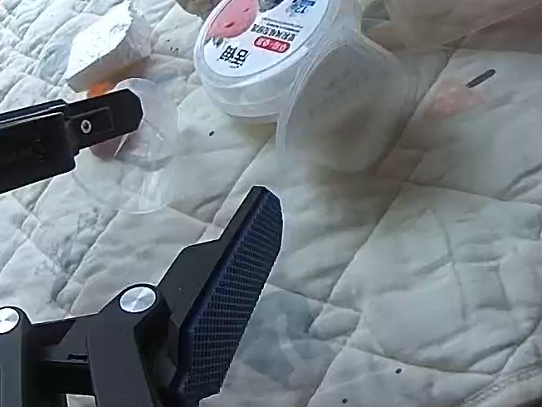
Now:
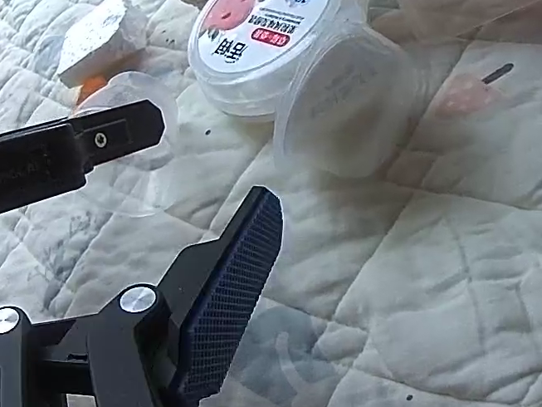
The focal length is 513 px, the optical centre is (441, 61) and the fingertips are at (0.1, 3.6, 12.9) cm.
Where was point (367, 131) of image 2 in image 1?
[360, 131]
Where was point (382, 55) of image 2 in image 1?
[375, 61]
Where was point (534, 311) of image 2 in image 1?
[513, 291]
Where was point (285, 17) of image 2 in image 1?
[285, 26]
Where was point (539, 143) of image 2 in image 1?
[518, 141]
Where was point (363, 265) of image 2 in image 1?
[357, 251]
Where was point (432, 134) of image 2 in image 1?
[420, 134]
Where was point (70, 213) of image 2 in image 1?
[78, 211]
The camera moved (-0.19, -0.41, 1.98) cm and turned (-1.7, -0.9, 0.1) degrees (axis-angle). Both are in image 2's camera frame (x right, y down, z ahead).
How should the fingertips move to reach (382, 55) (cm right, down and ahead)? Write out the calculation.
In image 1: (375, 61)
Lens distortion: small
With the camera's turn undone = (375, 61) rotated by (1.7, 0.9, -0.1) degrees = (383, 46)
Shift in y = 46 − 55 = -9 px, too small to triangulate
Depth by eye ≈ 18.6 cm
Right of the camera = (x − centre x) × depth / focal length = (382 − 441) × 18.6 / 513 = -2.1 cm
Down from the camera = (y − centre y) × depth / focal length = (55 − 61) × 18.6 / 513 = -0.2 cm
From the fingertips = (right, down, depth) − fingertips = (-2.1, -0.2, 18.6) − (0.1, 3.6, 12.9) = (-2.2, -3.8, 5.7) cm
Is that point where the fingertips would close? no
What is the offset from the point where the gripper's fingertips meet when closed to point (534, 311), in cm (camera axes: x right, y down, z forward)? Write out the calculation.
In image 1: (513, 291)
Lens distortion: too large to triangulate
Depth by eye ≈ 14.9 cm
Right of the camera ≈ 3.0 cm
Down from the camera ≈ 8.1 cm
From the fingertips = (right, down, depth) − fingertips = (3.0, 8.1, 14.9) − (0.1, 3.6, 12.9) = (2.9, 4.5, 2.0) cm
Is that point where the fingertips would close? no
